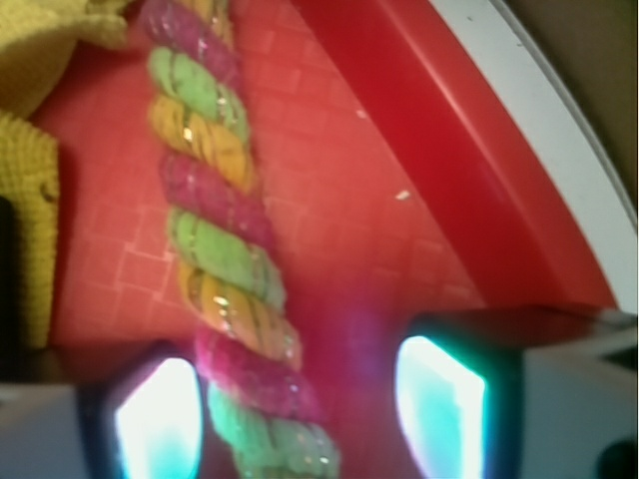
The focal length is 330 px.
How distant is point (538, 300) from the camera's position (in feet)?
0.207

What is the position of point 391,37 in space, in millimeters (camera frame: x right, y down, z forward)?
(17, -41, 62)

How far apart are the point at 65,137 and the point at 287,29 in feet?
0.183

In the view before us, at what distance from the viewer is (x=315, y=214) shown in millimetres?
73

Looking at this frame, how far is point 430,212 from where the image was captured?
7.5 cm

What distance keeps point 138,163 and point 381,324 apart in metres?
0.063

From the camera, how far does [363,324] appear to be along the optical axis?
0.232 ft

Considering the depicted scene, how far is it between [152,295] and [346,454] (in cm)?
5.2

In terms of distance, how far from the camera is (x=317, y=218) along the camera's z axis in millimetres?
73

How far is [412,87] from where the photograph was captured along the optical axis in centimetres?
6.4

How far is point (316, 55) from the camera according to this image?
0.077 meters

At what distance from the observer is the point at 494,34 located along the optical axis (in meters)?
0.087

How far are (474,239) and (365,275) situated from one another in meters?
0.024

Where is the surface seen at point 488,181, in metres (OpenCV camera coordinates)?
(0.035, -0.012, 0.061)

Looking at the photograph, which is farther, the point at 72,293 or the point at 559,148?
the point at 559,148

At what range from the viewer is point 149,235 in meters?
0.067

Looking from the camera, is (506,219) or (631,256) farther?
(631,256)

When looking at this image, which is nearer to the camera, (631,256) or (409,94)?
(409,94)

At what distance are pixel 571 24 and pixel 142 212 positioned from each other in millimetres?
117

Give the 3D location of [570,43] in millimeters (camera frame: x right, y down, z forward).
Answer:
(72, -54, 79)

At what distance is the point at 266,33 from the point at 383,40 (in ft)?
0.095
